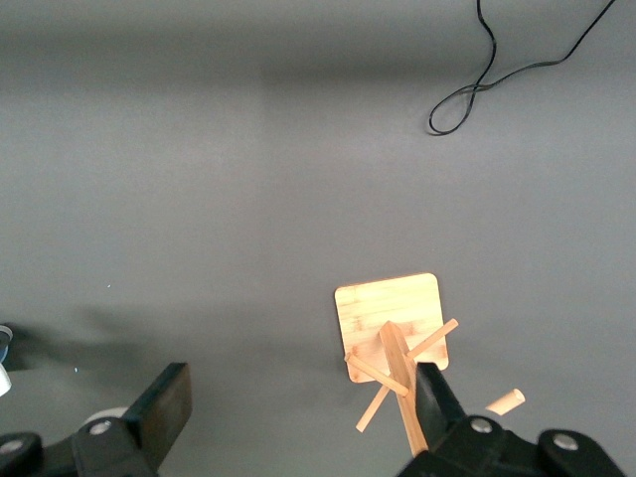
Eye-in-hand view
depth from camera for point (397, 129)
58.5 centimeters
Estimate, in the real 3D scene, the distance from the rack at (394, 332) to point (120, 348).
45.4 centimeters
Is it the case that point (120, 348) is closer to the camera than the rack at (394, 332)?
no
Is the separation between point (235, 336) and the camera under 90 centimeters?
yes
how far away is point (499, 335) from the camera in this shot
62.0 centimeters
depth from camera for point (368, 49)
57.1 centimeters
